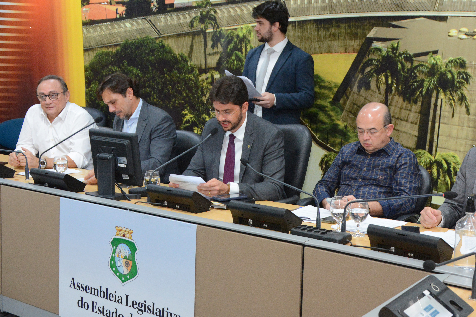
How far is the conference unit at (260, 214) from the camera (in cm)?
242.9
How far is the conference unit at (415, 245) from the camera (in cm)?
210.3
